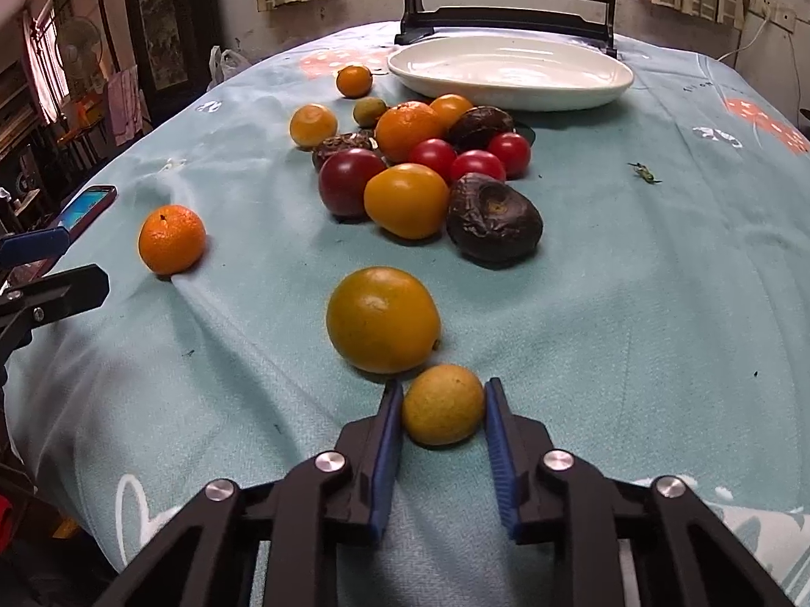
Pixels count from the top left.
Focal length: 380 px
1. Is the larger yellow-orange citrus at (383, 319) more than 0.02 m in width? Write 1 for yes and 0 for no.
1
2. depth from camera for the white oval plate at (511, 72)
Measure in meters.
About 0.367 m.
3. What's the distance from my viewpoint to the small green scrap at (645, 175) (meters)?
About 0.219 m.
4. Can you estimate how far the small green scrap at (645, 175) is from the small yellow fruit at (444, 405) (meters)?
About 0.209 m.
